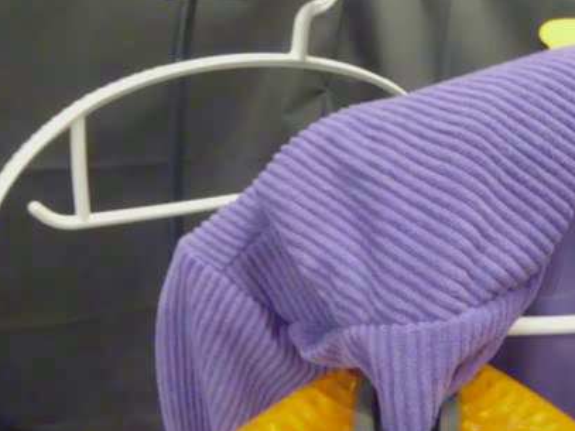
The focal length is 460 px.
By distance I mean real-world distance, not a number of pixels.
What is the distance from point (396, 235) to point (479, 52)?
37.98 inches

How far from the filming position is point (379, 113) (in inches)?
4.97

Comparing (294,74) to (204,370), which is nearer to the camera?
(204,370)

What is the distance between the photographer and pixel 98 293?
1.001 meters

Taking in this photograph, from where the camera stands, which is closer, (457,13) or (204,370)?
(204,370)

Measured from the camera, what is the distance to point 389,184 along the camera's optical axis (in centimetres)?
11.6

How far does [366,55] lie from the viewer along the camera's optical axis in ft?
3.399

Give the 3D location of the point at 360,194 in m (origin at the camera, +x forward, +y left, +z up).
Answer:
(0.120, -0.020, 0.006)

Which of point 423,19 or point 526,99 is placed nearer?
point 526,99

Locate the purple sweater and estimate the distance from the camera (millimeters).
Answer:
(410,221), 113 millimeters

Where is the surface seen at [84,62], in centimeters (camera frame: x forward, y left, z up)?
(82.6, 44.2, 32.4)

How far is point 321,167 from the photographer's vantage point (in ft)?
0.421

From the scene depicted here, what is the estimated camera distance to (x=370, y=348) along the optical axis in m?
0.111

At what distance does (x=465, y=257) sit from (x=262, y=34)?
1.032 metres

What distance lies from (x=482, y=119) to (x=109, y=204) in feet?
3.053

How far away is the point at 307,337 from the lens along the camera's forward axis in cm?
14.5

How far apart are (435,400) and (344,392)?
30 millimetres

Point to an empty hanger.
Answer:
(161, 74)

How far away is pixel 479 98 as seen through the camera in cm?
11.7
